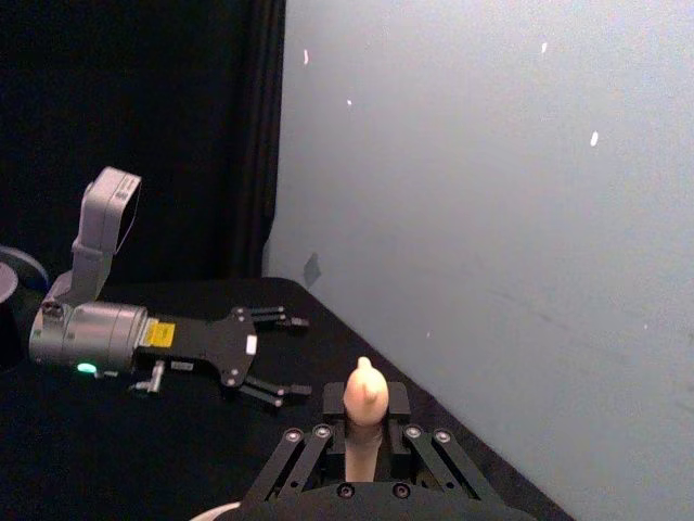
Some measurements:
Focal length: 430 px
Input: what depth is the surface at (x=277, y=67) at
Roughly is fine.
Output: The camera is 90 cm from the surface at (x=277, y=67).
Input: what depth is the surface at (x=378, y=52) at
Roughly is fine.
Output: The camera is 65 cm from the surface at (x=378, y=52).
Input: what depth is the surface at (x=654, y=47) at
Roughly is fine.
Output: The camera is 35 cm from the surface at (x=654, y=47).
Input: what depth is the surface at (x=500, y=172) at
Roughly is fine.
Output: The camera is 48 cm from the surface at (x=500, y=172).
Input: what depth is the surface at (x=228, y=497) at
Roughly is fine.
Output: The camera is 38 cm from the surface at (x=228, y=497).
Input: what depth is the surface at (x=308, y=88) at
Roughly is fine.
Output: The camera is 83 cm from the surface at (x=308, y=88).
